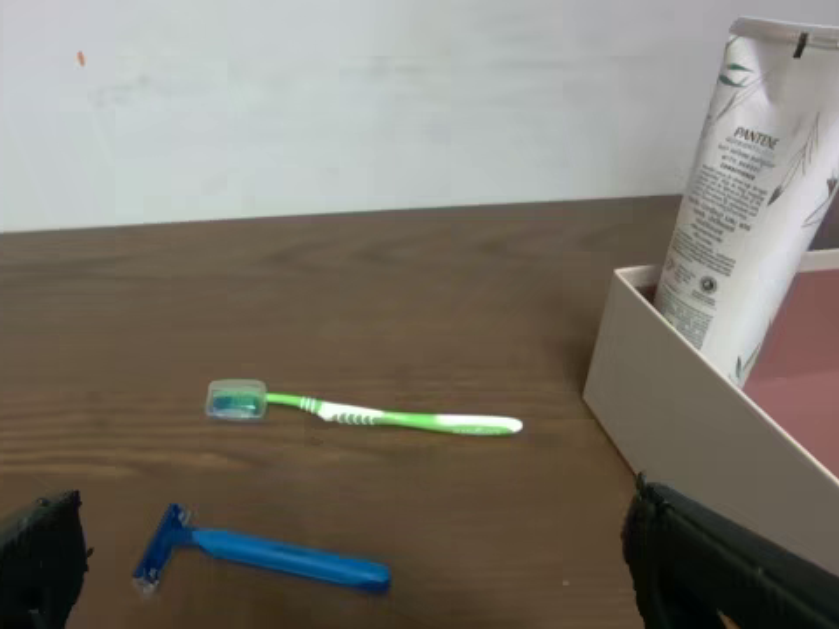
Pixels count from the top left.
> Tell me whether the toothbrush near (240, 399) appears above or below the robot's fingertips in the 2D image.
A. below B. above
B. above
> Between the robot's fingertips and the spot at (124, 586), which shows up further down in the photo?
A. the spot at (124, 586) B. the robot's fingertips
A. the spot at (124, 586)
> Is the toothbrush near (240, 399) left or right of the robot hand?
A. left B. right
A. left
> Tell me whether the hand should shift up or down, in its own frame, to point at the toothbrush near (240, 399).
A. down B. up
A. down
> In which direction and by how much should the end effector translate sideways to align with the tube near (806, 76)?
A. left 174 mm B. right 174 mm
B. right 174 mm
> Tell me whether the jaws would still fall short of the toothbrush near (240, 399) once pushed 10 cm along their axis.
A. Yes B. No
A. Yes
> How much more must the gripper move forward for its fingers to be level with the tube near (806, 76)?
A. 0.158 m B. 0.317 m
A. 0.158 m
